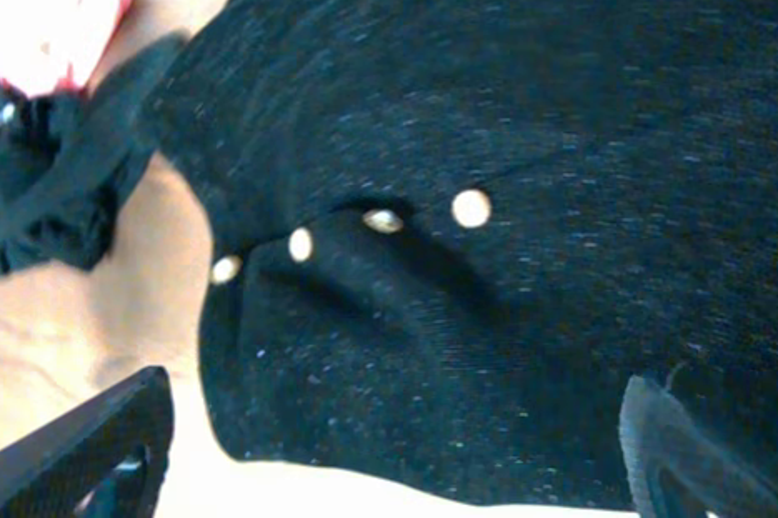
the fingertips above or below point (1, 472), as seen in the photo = above
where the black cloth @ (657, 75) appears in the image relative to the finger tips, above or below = above
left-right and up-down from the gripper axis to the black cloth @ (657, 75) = right by 138 mm, then up by 19 mm
